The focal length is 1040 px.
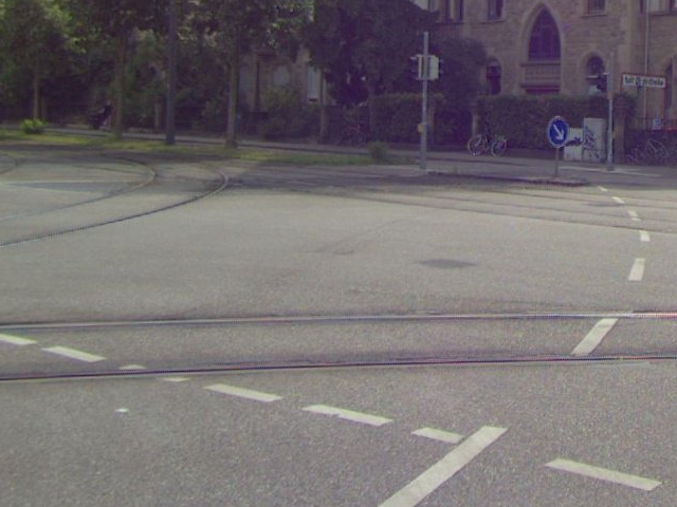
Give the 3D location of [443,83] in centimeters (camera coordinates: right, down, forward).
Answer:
(448, -692, 4413)

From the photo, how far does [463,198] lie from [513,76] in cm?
2726

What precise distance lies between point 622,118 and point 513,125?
15.1ft

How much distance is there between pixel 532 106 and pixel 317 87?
862 inches

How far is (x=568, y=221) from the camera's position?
13.3m

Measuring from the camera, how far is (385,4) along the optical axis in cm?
4337

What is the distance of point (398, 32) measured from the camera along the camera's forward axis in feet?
144

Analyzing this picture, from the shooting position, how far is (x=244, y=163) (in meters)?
25.6

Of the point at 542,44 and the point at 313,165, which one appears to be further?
the point at 542,44

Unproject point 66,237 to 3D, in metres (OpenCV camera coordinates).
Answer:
(-2.77, -0.20, 11.68)

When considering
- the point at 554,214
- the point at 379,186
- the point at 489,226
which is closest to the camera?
the point at 489,226

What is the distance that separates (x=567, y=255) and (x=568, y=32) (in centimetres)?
3197

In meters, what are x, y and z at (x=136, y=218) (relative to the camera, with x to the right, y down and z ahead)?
(-2.38, -0.44, 13.41)

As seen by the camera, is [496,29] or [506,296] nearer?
[506,296]

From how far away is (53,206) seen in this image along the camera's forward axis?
15095 mm

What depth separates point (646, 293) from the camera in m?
8.17

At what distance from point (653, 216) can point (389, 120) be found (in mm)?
28153

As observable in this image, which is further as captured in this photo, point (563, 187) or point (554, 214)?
point (563, 187)

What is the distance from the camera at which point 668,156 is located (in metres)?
32.2

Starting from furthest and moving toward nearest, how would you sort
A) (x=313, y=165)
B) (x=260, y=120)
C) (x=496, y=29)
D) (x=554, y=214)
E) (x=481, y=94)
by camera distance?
(x=260, y=120) > (x=496, y=29) > (x=481, y=94) > (x=313, y=165) > (x=554, y=214)

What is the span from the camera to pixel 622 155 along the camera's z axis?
33.0 m

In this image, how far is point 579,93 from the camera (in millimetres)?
34083

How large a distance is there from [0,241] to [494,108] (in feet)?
91.7
